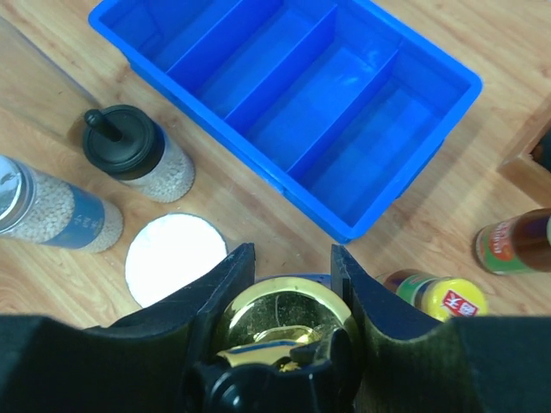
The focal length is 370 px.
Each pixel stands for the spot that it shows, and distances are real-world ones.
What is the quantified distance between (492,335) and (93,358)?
0.043m

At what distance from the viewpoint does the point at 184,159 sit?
0.392m

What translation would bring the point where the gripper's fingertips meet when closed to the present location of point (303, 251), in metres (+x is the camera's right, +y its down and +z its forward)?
(0.023, 0.029, 0.245)

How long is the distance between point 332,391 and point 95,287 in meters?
0.397

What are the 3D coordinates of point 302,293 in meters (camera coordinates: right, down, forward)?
(0.007, 0.023, 0.096)

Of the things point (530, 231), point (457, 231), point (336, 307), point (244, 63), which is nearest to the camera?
point (336, 307)

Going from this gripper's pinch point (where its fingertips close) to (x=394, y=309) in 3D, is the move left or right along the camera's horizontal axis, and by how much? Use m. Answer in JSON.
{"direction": "right", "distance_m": 0.019}

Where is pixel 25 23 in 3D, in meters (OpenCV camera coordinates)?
(-0.314, -0.231, 0.491)

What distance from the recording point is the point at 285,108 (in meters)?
0.428

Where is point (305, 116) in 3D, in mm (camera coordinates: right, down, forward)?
(35, -103, 423)

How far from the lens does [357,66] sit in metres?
0.429

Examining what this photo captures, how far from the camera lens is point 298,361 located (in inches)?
3.01

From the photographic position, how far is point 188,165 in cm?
39.9

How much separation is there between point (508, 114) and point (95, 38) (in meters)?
0.508

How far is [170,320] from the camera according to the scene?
2.96 inches

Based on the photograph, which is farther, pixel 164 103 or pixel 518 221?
pixel 164 103

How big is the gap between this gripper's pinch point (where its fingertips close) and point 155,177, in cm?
23.6

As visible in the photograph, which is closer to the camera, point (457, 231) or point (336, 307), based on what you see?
point (336, 307)

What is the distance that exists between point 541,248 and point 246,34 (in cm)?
38.0

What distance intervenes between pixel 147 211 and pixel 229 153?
110 mm

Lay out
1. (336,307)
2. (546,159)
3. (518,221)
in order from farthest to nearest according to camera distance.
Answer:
1. (546,159)
2. (518,221)
3. (336,307)

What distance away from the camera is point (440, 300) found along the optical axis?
192 mm

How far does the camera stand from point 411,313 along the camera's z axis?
0.256ft

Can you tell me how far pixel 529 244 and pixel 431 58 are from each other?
191 mm

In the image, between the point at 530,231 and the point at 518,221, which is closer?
the point at 530,231

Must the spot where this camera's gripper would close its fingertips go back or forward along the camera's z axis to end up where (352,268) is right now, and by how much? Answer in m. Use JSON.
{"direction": "back", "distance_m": 0.035}

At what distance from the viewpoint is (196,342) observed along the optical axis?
0.242 feet
